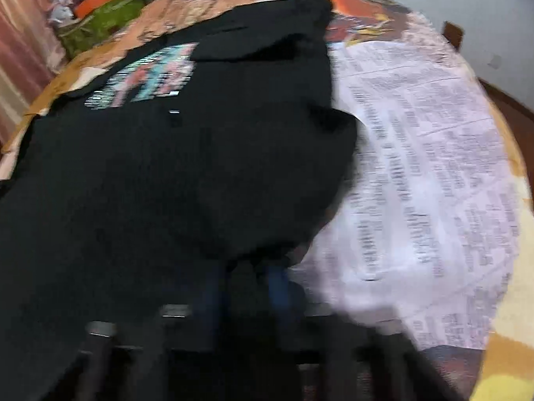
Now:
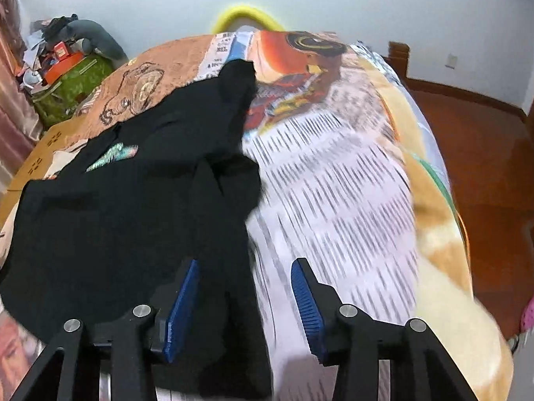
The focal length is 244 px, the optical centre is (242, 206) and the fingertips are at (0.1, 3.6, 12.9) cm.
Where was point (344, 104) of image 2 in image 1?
[423, 46]
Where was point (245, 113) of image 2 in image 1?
[325, 29]
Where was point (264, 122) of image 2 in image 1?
[348, 39]
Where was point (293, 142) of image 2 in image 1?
[383, 60]
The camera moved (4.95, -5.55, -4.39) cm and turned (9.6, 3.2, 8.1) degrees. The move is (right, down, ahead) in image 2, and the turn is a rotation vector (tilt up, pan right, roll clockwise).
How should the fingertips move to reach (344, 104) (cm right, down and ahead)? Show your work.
Same point in image 1: (423, 46)
Lens distortion: too large to triangulate
Depth ≈ 26.5 cm
Right of the camera ≈ 12.7 cm
Down from the camera ≈ -12.6 cm
From the fingertips = (right, down, depth) − fingertips = (12.7, -12.6, 26.5) − (0.1, 3.6, 12.9) = (12.6, -16.2, 13.6) cm
Would closing now pinch that exact spot? no
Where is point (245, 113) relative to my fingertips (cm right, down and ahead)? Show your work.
Same point in image 1: (325, 29)
Lens distortion: too large to triangulate
Depth ≈ 27.8 cm
Right of the camera ≈ 0.3 cm
Down from the camera ≈ -11.2 cm
From the fingertips = (right, down, depth) − fingertips = (0.3, -11.2, 27.8) − (0.1, 3.6, 12.9) = (0.2, -14.8, 14.9) cm
Would closing now pinch that exact spot? no
